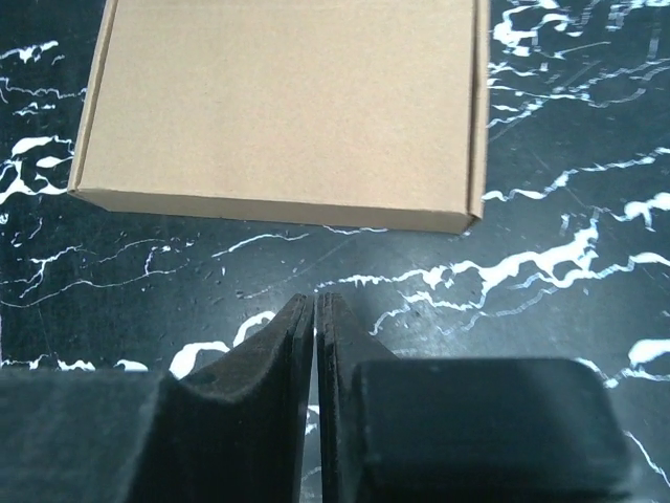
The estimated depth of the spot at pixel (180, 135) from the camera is 20.4cm.
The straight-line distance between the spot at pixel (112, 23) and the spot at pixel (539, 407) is 27.1cm.
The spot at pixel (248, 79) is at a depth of 20.6cm.
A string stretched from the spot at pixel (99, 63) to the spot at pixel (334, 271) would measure 16.5cm.
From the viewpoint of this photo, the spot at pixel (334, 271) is 21.8cm away.
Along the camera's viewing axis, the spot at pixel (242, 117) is 20.2cm out.
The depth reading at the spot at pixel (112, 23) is 22.1cm.
